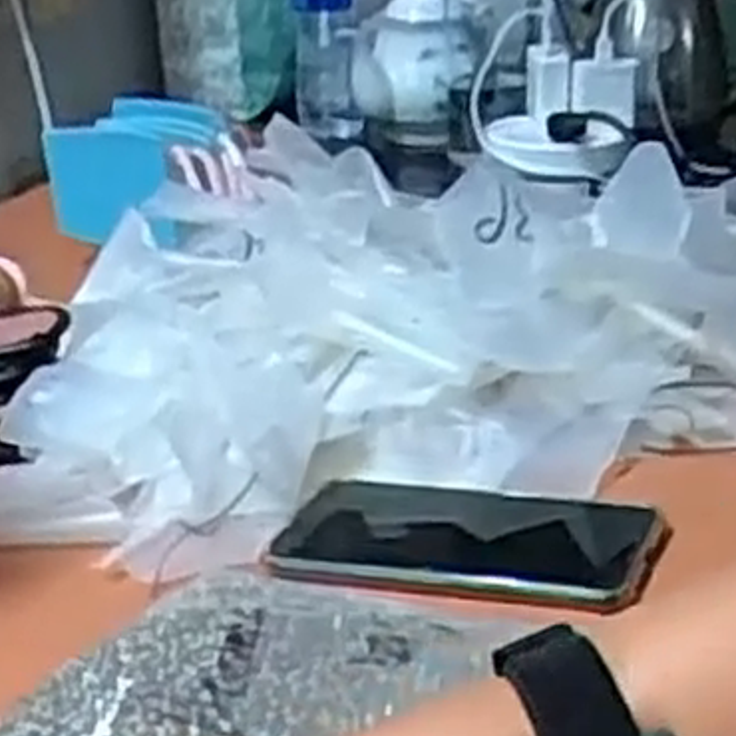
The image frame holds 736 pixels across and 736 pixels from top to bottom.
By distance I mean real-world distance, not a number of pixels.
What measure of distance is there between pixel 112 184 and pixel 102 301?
223 mm

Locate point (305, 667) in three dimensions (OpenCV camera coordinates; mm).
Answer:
(-23, 109, 530)

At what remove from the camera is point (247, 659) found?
1.716 ft

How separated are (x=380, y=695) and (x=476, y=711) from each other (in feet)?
0.64

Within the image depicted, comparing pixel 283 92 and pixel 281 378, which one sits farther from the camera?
pixel 283 92

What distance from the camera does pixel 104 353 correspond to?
0.74 m

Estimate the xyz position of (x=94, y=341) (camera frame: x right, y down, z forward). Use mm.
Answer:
(-135, -12, 749)

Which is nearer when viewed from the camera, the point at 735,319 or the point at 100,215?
the point at 735,319

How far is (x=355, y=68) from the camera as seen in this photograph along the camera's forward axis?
4.254 ft

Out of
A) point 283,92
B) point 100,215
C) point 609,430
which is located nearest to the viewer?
point 609,430

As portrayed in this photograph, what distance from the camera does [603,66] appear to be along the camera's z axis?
1.09 metres

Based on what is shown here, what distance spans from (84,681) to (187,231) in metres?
0.38

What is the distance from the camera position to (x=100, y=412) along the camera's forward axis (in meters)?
0.71

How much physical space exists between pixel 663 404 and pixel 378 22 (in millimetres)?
668

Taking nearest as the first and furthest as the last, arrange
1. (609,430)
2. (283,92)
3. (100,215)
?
(609,430), (100,215), (283,92)

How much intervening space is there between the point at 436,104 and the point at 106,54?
28.9 centimetres

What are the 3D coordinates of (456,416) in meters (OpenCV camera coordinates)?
(0.042, 0.023, 0.690)

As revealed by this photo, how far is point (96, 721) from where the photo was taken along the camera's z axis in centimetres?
50.5

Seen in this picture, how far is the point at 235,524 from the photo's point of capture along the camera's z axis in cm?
64.6

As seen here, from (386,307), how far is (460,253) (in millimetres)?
56

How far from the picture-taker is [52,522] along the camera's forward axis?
2.215 ft

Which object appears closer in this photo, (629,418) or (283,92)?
(629,418)

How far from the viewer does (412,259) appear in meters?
0.75
